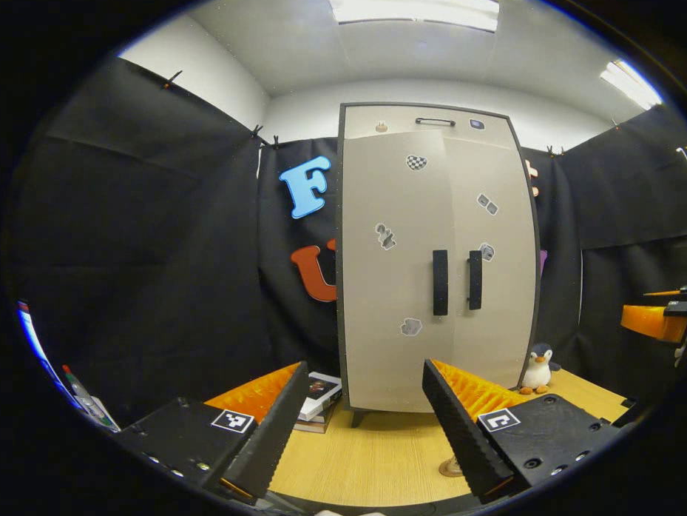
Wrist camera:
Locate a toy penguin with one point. column 535, row 366
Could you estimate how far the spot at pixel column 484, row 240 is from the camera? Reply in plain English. Along the camera's viewing axis, the spot at pixel column 484, row 240 is 45.6 cm out.
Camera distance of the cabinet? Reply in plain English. The cabinet appears at a camera distance of 44.5 cm.
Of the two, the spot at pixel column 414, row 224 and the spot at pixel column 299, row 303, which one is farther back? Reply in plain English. Of the two, the spot at pixel column 414, row 224 and the spot at pixel column 299, row 303, the farther is the spot at pixel column 299, row 303.
